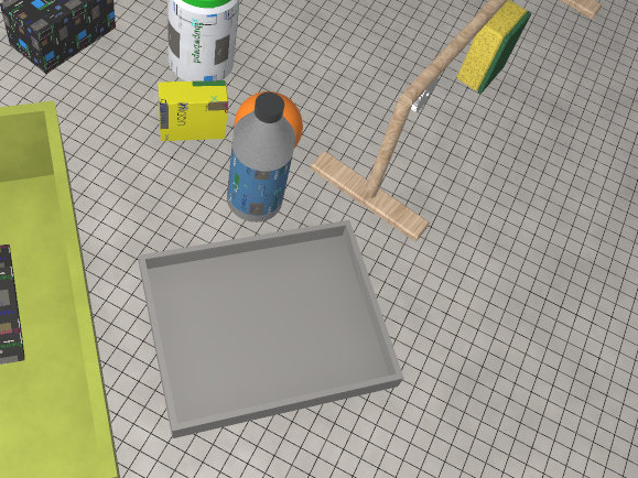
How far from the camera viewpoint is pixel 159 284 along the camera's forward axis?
0.87m

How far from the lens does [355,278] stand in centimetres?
91.1

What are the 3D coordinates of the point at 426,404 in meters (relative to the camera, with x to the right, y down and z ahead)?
(0.116, 0.178, 0.851)

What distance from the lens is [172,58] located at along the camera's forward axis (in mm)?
998

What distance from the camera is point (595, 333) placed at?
3.045ft

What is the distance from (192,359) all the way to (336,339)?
0.16 m

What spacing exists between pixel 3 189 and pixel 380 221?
440mm

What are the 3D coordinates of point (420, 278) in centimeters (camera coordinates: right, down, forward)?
(11.9, 4.6, 92.8)

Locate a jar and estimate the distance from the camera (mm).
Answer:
(202, 17), 911 mm

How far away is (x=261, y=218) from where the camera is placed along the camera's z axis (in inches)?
36.45

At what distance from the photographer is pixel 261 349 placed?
33.45 inches

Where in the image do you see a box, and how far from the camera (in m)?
[193,110], 0.925 m

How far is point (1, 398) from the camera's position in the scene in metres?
0.78

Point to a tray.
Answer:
(265, 326)

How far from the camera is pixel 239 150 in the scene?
82.7 centimetres

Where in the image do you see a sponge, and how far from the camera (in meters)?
(493,46), 0.927 meters
